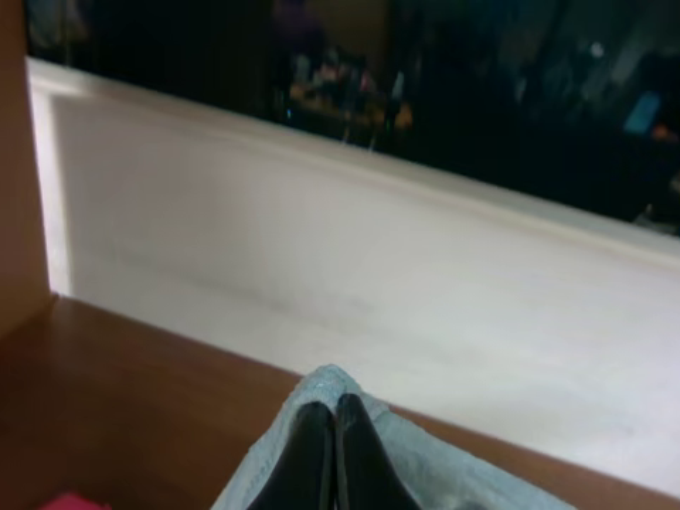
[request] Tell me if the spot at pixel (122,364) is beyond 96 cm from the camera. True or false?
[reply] False.
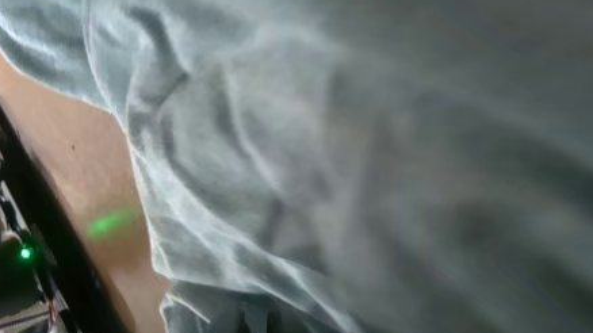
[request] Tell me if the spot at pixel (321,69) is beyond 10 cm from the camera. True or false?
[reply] False.
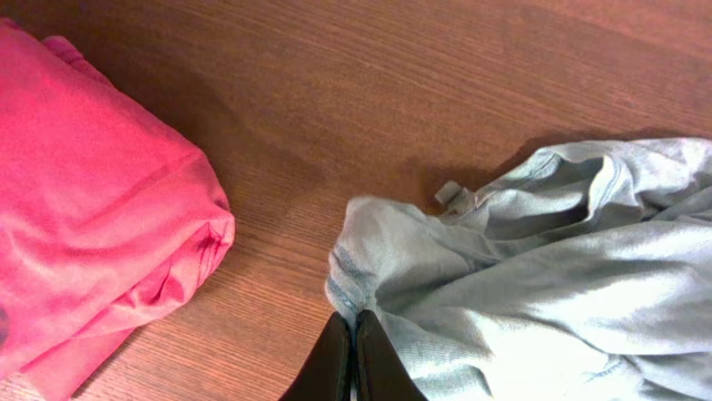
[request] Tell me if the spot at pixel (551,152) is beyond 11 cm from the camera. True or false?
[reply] True.
